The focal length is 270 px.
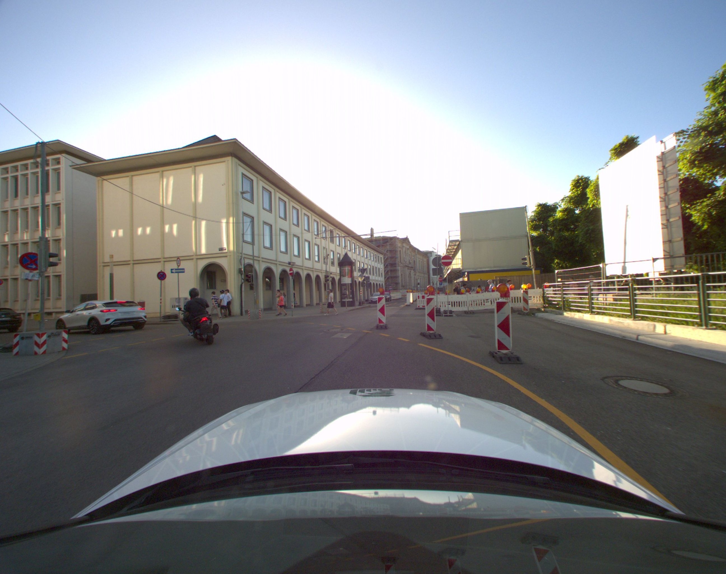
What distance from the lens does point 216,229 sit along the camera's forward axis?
751 inches

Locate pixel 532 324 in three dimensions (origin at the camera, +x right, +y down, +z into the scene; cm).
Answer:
(616, 144, 1019)

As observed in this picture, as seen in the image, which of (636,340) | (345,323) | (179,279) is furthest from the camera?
(179,279)

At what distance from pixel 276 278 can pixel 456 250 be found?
20.1m

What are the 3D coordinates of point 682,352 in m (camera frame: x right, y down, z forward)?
(6.44, 1.35, 5.56)

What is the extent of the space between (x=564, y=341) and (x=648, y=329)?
2466 mm

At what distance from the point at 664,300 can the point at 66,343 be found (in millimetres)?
18253

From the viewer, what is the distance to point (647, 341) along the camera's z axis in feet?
21.7

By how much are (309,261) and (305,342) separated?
23946 mm

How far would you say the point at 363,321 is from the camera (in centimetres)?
1247

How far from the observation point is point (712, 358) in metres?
5.05

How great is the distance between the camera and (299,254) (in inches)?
1130

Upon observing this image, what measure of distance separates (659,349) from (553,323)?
458cm

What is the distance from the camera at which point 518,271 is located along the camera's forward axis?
23171 millimetres

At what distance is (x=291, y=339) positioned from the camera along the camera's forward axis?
28.0 feet

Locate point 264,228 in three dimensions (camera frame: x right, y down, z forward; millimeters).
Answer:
(-9403, -5065, 24593)

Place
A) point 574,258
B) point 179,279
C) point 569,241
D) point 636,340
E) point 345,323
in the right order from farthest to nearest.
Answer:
1. point 574,258
2. point 569,241
3. point 179,279
4. point 345,323
5. point 636,340

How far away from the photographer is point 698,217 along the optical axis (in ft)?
35.4

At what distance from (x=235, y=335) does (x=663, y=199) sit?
54.0 feet

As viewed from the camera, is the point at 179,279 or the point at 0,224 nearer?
the point at 179,279

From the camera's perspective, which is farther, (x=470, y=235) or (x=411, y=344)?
(x=470, y=235)

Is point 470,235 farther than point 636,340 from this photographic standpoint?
Yes

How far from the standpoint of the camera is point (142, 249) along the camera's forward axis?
20243mm
